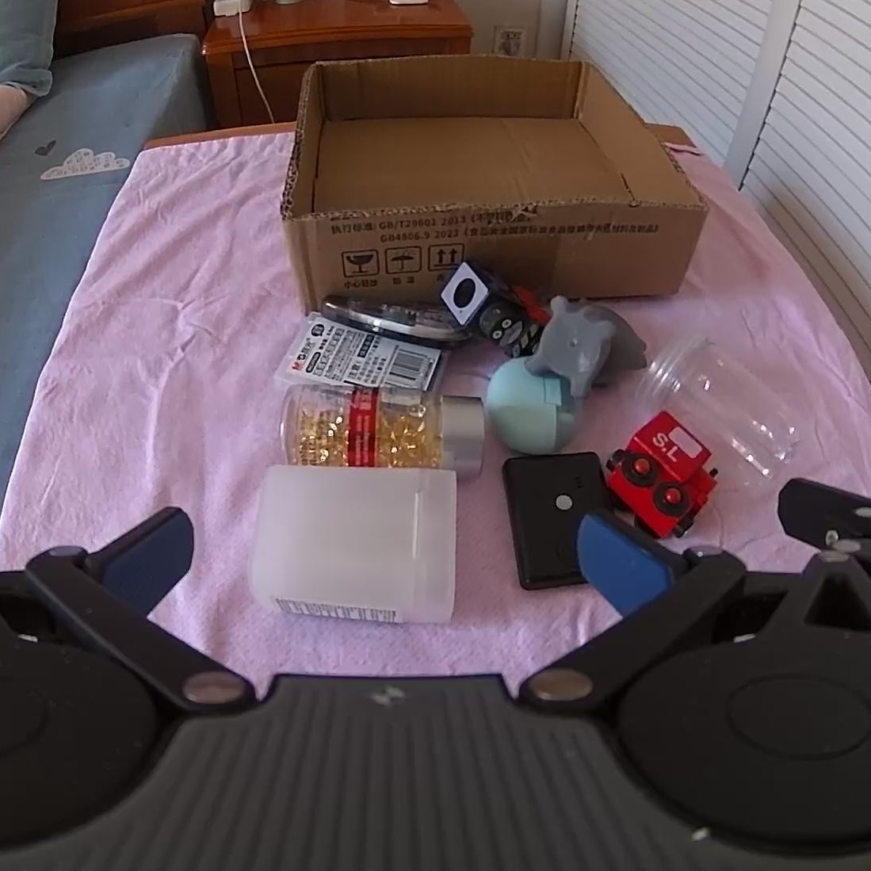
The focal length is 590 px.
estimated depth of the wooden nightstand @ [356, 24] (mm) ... 902
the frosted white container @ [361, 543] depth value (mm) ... 227
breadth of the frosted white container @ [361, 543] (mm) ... 81
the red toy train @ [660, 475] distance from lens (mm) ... 259
